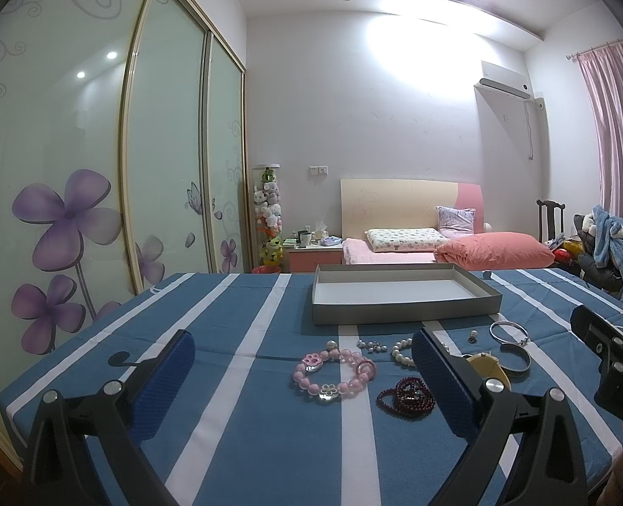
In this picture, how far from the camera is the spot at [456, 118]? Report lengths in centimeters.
212 centimeters
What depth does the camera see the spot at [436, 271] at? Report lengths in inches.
22 inches
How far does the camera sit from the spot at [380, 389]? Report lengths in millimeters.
237 millimeters
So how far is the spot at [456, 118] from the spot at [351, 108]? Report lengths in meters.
1.10 meters
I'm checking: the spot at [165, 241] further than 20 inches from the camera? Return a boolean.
true
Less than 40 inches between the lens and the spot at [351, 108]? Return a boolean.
false
